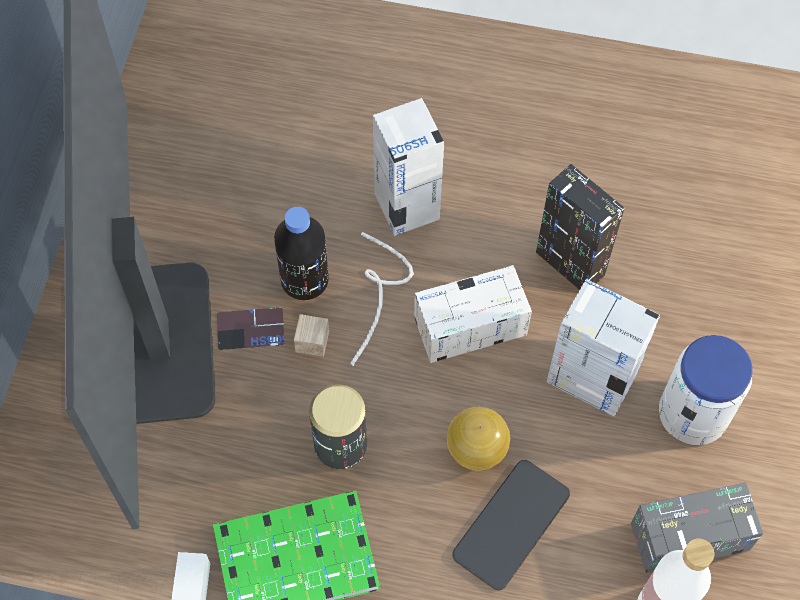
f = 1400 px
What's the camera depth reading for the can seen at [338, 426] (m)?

1.64 metres

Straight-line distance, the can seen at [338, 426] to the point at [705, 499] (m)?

0.44 metres

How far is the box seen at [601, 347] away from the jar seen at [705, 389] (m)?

0.13 metres

